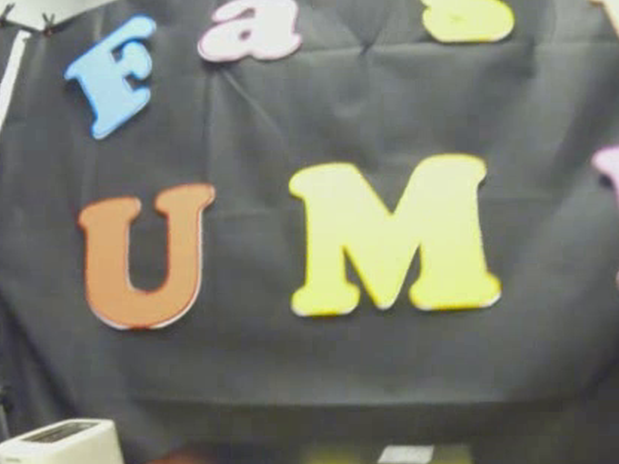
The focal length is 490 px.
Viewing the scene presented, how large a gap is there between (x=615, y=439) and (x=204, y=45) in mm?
1289

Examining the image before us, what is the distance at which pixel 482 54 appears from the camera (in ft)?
2.975

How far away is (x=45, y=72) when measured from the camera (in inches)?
47.95

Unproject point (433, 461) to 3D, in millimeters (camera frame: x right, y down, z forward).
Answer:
(128, 257, 417)

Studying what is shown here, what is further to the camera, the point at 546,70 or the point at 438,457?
the point at 546,70

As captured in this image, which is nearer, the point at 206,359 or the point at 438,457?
the point at 438,457

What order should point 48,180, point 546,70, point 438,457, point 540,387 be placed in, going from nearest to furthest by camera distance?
point 438,457 → point 540,387 → point 546,70 → point 48,180

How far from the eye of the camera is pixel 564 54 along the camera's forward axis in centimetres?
86.7

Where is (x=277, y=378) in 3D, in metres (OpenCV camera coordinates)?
(-0.057, 0.290, 0.803)

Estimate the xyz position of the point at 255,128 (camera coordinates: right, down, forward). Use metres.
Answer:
(-0.110, -0.247, 0.972)

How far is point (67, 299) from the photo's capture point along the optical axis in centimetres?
95.7

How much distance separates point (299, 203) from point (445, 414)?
1.655ft

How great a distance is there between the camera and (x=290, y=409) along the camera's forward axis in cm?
77.7

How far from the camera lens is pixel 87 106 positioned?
1125 mm

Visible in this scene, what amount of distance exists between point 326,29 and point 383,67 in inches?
7.55

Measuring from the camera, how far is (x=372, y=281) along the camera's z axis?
0.827m

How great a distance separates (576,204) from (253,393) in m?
0.708

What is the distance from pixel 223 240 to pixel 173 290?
14.9 centimetres

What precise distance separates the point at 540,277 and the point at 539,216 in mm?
128

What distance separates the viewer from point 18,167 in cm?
112.4

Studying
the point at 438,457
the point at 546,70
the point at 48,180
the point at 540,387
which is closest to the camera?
the point at 438,457

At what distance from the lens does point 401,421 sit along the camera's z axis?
2.426 feet

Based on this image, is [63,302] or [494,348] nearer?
[494,348]
